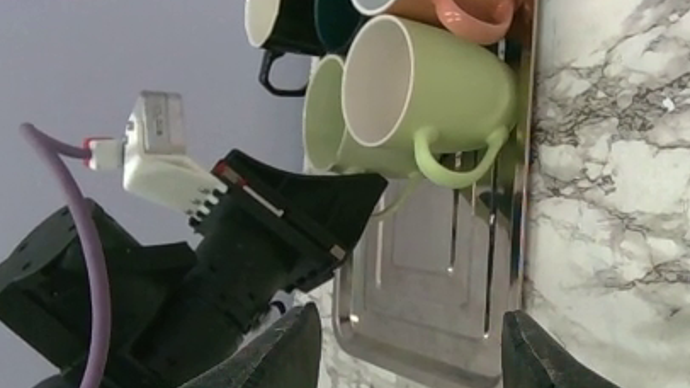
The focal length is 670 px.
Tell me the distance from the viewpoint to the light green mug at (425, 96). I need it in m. 0.395 metres
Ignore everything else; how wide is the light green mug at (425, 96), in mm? 79 millimetres
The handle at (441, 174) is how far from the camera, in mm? 397 millimetres
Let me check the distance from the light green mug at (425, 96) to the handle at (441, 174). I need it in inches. 1.9 inches
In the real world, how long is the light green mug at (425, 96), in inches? 4.7 inches
